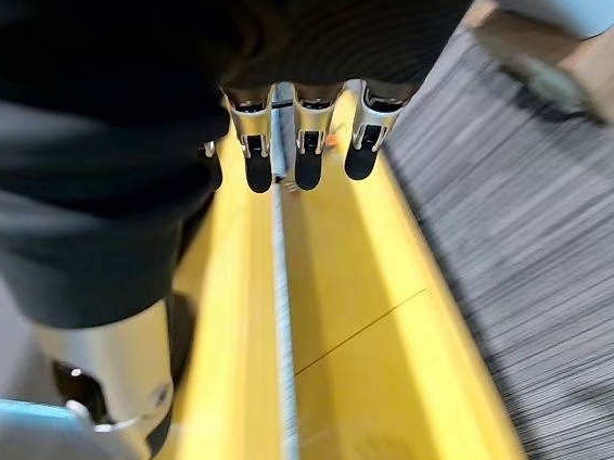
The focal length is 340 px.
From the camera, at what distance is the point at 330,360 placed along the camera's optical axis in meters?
0.69

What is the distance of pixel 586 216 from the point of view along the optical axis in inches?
22.24

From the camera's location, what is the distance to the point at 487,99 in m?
0.74

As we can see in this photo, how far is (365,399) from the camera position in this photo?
0.60 m

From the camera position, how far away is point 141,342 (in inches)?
3.33

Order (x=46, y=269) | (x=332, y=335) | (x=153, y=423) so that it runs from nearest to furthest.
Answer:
1. (x=46, y=269)
2. (x=153, y=423)
3. (x=332, y=335)

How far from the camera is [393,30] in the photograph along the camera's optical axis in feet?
0.23

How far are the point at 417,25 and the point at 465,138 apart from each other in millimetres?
771

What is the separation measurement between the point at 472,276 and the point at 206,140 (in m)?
0.71

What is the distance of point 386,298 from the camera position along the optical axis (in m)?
0.61

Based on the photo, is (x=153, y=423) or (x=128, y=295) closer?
(x=128, y=295)

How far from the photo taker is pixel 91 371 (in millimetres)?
83

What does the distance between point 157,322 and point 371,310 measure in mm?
584

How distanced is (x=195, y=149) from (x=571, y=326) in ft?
2.18

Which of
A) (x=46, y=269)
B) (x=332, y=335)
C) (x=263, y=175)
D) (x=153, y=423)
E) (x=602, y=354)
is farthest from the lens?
(x=332, y=335)

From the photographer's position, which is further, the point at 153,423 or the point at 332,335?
the point at 332,335

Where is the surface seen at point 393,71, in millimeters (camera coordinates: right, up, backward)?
(19, 36, -81)

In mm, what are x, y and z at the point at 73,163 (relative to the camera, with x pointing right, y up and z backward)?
(-36, 10, -51)

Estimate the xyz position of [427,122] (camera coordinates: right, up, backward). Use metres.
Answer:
(0.284, 0.254, -0.844)

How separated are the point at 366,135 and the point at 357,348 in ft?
1.83

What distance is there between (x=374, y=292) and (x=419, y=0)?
606mm

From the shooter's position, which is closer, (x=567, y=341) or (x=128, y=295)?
(x=128, y=295)

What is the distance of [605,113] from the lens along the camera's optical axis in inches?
20.98
